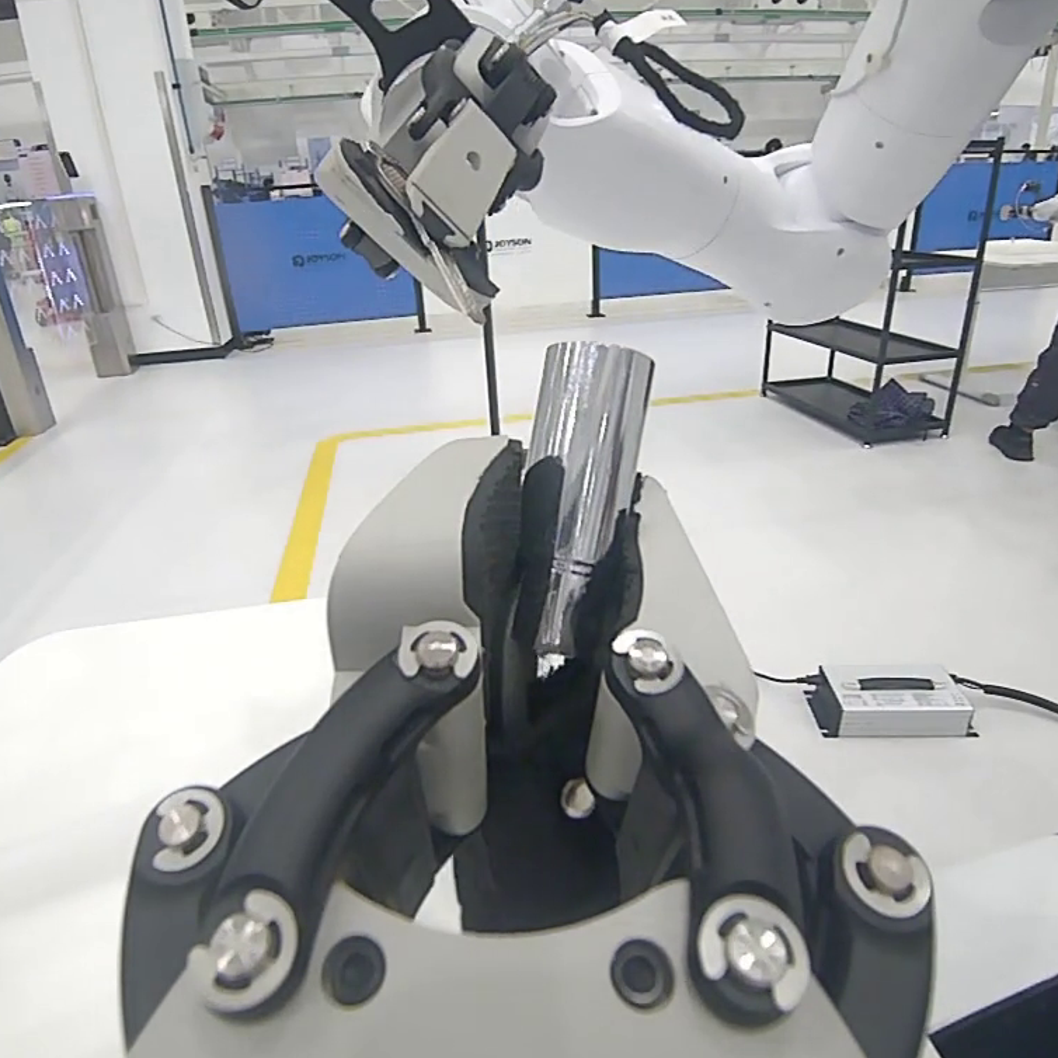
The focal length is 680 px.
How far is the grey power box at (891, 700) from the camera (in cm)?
124.2
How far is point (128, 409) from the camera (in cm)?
384.9
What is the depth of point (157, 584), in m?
2.014
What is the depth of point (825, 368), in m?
3.481
